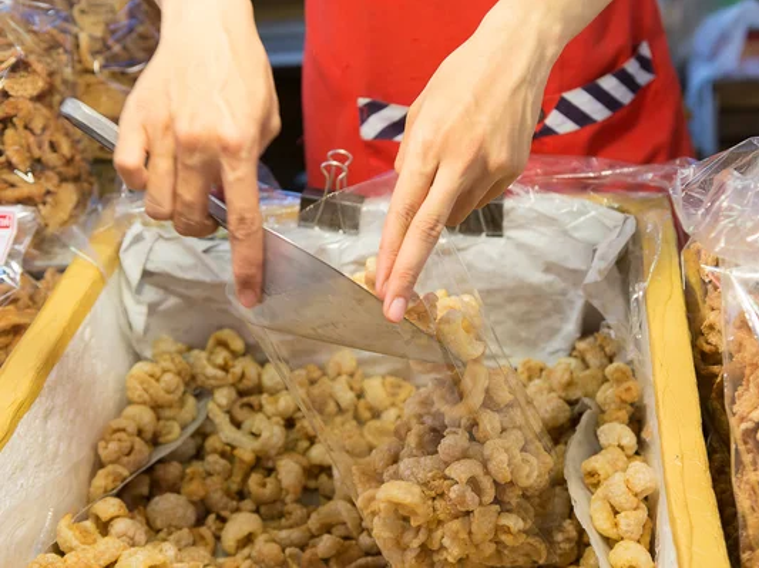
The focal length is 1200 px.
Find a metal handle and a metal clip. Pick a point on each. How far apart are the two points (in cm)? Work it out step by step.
Metal handle: at (111, 138), depth ≈ 64.0 cm
Metal clip: at (332, 198), depth ≈ 79.4 cm
Offset in the image plane ≈ 10.8 cm
Depth offset = 79.4 - 64.0 = 15.4 cm
Distance = √(offset in the image plane² + depth offset²) = √(10.8² + 15.4²) = 18.8 cm
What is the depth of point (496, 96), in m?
0.612
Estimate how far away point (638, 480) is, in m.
0.652
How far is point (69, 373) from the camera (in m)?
0.737
